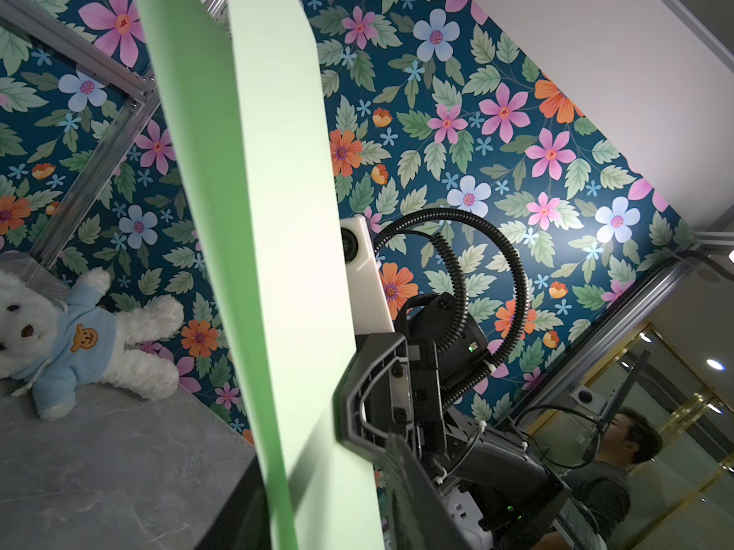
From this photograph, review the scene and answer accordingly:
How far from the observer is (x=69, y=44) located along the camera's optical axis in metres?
0.397

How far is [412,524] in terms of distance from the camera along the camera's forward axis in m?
0.068

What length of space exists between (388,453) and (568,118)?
0.749 m

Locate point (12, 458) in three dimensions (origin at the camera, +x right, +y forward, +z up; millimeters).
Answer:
(-444, 340, -215)

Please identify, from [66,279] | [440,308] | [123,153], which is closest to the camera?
[440,308]

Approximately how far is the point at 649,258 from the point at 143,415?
3.382 ft

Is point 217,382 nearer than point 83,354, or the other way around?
point 83,354

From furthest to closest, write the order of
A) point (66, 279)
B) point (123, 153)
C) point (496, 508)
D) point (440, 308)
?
point (66, 279), point (123, 153), point (496, 508), point (440, 308)

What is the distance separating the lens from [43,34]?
0.364m

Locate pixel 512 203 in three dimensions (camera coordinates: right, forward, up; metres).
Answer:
(0.292, 0.661, 0.137)

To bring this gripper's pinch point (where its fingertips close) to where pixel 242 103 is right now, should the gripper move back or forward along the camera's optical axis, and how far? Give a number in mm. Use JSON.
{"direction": "back", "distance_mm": 40}

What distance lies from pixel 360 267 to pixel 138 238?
2.250 ft

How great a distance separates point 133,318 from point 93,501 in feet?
0.870

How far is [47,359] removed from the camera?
400mm

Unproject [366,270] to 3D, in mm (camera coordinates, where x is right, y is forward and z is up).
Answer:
(-2, 182, 3)

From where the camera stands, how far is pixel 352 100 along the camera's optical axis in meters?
0.617

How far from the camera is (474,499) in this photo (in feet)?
1.387

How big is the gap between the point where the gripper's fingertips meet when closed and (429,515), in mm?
35

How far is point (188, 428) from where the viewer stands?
571mm

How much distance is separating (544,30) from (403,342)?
2.335 ft

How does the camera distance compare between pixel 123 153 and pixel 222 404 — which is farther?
pixel 222 404

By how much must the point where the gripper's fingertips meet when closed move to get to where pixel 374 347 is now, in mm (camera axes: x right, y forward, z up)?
(12, 68, 15)

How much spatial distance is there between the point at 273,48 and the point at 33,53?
601mm

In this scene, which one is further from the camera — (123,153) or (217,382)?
(217,382)

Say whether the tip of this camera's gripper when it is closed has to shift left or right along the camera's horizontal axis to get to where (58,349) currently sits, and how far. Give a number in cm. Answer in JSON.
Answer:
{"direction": "left", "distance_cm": 44.7}

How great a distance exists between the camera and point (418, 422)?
0.604 ft

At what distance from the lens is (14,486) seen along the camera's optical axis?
325 millimetres
